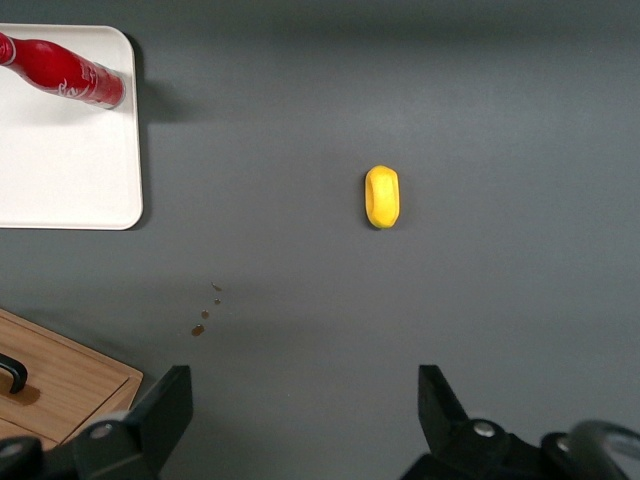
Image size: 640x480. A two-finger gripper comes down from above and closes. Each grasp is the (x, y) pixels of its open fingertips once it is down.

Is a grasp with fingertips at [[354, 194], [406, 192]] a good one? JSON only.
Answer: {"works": true}

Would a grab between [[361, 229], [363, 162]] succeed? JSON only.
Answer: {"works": false, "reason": "slips"}

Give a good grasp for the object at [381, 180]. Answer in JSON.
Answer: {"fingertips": [[357, 197], [403, 196]]}

